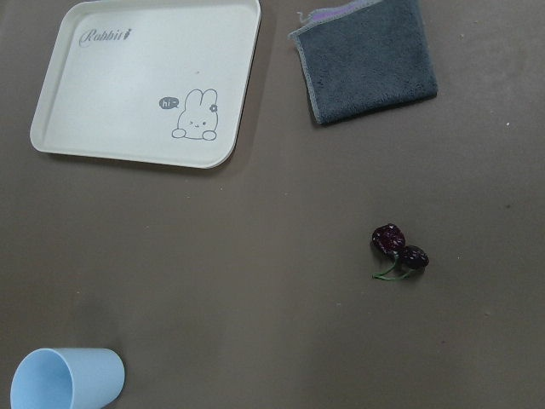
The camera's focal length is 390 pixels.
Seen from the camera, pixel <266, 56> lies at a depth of 45.4cm.
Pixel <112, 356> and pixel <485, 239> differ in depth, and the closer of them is pixel <485, 239>.
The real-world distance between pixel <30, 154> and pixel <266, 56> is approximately 35.5cm.
